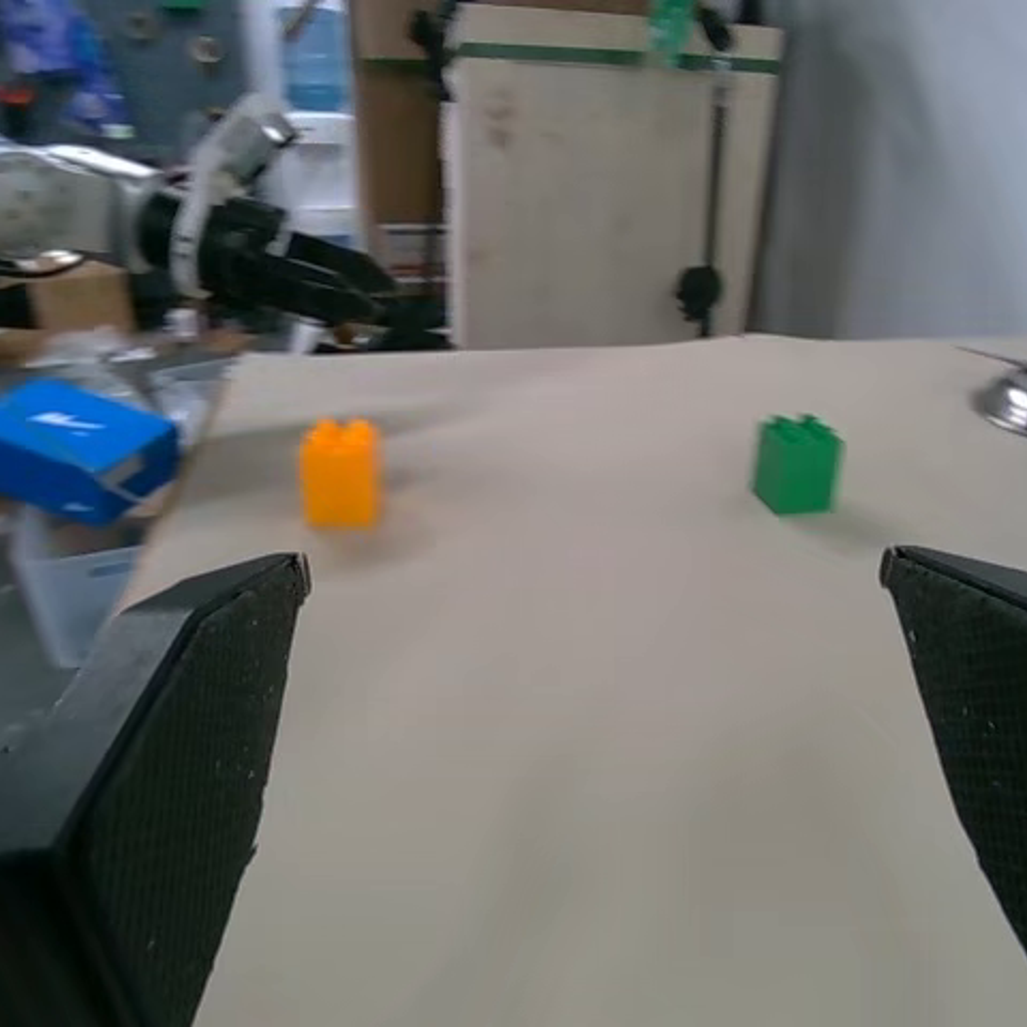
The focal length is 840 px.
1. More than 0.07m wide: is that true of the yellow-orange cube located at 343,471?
no
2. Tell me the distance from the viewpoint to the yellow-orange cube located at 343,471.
The yellow-orange cube located at 343,471 lies at roughly 0.368m from the camera.
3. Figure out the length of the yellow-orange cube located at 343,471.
Based on the photo, the length of the yellow-orange cube located at 343,471 is estimated at 0.051m.
